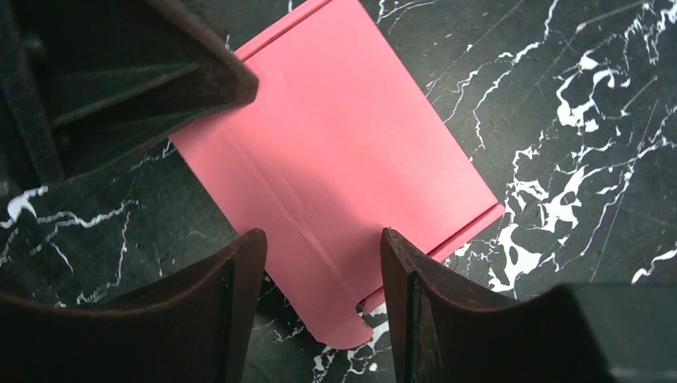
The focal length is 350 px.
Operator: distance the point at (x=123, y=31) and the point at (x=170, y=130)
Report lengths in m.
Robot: 0.038 m or so.
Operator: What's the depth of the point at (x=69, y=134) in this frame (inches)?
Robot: Approximately 4.0 in.
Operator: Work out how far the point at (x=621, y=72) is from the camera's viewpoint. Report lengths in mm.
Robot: Maybe 186 mm.
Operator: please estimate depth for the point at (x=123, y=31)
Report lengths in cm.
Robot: Estimated at 9.2 cm.
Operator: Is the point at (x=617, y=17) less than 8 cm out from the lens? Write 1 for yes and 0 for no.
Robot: 0
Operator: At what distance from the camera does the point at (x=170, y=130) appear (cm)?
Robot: About 12.4 cm.
